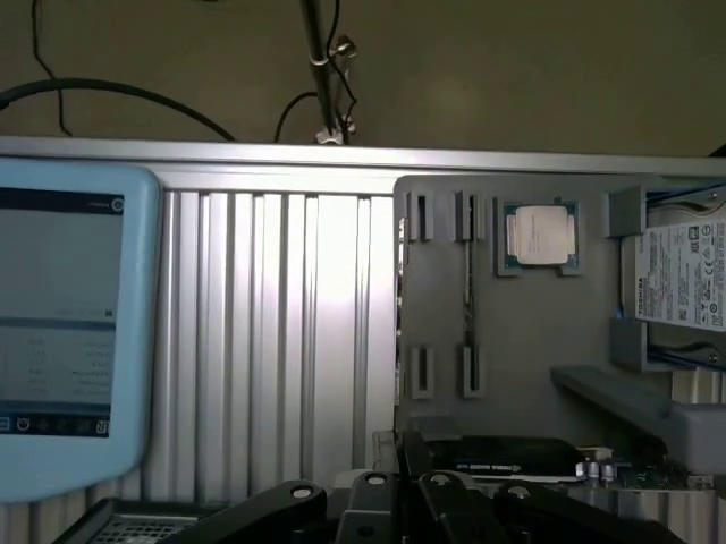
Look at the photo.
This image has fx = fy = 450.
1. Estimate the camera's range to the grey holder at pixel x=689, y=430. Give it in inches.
About 7.8 in.
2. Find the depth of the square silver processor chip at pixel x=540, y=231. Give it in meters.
Looks like 0.318 m.
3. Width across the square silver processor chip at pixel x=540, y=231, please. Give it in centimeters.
About 4.9 cm across.
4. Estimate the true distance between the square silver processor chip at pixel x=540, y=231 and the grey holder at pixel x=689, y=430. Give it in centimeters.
Close to 15.8 cm.
